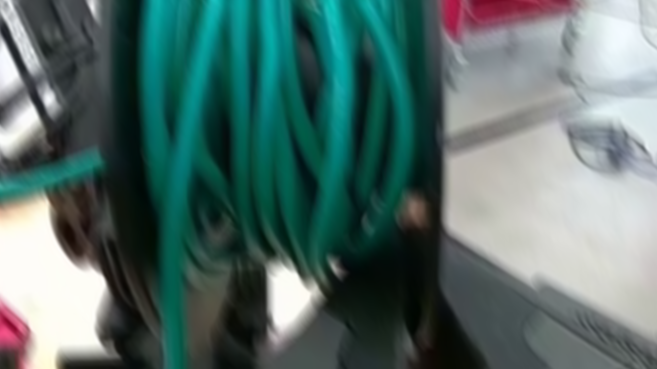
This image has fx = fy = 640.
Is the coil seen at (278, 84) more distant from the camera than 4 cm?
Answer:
yes
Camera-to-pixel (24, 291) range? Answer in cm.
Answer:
It's 55.2 cm away.
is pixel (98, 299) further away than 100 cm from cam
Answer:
no
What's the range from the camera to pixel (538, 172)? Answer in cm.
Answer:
Roughly 240.6 cm.
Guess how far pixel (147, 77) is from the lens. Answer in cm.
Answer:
Close to 8.8 cm.
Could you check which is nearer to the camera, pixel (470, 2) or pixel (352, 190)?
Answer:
Looks like pixel (352, 190).
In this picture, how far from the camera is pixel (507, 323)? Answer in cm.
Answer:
I'd say 7.1 cm.
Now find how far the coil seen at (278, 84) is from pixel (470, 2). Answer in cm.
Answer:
325.6 cm
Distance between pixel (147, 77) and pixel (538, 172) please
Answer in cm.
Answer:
Around 246.3 cm.
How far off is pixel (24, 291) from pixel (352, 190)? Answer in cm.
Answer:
That's roughly 53.5 cm.
